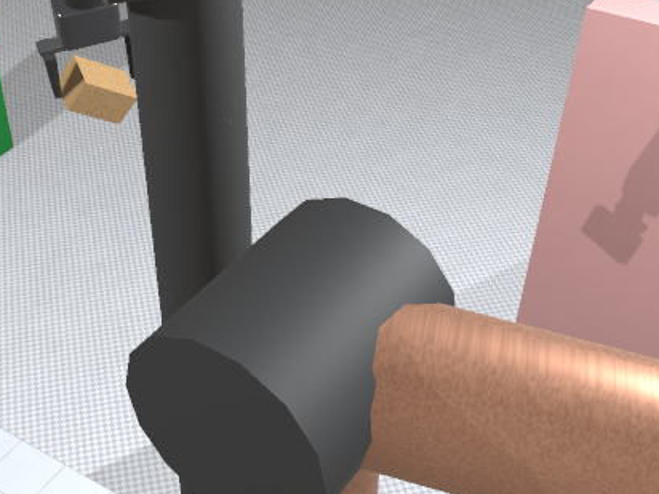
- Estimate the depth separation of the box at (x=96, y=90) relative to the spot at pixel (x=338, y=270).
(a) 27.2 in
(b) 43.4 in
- a
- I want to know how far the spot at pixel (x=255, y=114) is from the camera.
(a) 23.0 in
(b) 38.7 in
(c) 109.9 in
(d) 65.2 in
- c
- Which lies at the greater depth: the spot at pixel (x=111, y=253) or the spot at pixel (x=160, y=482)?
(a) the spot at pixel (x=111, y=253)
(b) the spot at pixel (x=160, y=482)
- a
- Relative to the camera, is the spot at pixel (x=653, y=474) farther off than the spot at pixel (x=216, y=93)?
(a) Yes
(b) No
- b
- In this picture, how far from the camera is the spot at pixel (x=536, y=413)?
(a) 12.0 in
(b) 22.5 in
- a
